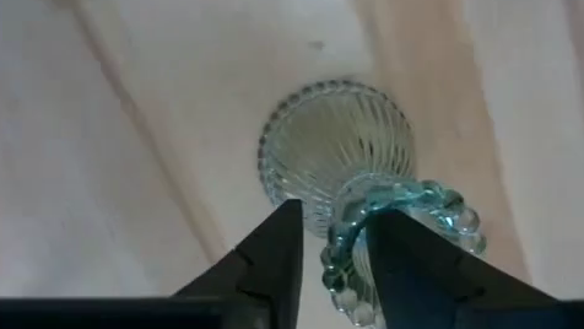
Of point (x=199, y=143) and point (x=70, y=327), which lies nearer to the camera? point (x=70, y=327)
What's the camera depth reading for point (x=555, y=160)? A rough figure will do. 179 mm
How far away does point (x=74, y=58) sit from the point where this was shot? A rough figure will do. 149 mm
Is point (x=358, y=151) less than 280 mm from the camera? yes
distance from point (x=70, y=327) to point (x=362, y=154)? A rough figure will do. 134 mm
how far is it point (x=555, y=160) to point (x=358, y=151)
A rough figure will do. 96 mm
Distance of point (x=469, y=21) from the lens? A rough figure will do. 158 mm
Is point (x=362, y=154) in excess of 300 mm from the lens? no
